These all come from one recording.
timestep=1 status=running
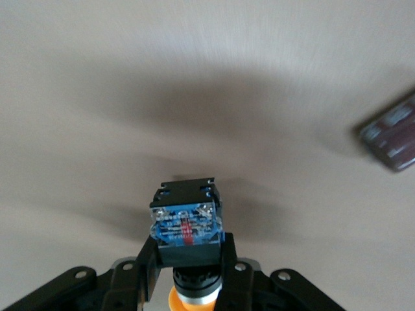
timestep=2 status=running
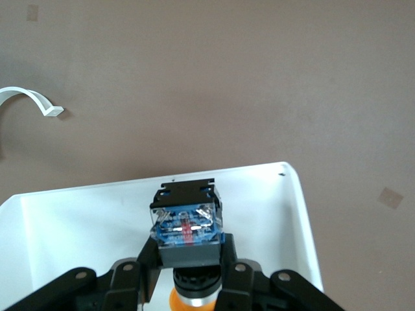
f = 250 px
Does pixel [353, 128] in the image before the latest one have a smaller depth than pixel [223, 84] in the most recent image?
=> Yes
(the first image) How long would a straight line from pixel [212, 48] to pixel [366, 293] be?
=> Roughly 20.9 cm
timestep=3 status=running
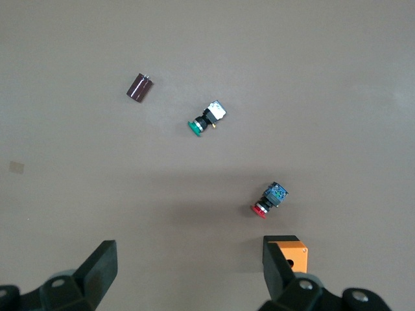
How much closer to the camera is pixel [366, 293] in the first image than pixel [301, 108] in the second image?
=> 20.5 cm
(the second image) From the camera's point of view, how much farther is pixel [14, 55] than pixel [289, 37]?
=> Roughly 8.4 cm
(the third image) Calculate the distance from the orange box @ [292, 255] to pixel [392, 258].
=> Roughly 27.7 cm
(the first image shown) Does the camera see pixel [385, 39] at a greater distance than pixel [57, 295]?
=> Yes
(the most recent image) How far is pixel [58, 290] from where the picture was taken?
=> Roughly 10.2 cm
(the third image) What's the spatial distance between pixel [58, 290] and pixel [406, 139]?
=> Roughly 69.0 cm
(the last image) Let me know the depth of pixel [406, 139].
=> Roughly 56.1 cm
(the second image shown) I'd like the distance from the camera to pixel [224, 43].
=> Roughly 41.0 cm
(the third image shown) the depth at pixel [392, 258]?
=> Roughly 59.1 cm
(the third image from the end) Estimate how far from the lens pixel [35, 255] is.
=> Roughly 20.0 cm
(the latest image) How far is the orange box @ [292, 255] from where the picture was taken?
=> Roughly 51.5 cm
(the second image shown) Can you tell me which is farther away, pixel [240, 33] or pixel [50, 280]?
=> Pixel [240, 33]
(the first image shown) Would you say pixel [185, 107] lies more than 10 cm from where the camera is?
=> Yes
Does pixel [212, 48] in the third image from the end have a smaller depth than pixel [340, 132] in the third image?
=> Yes
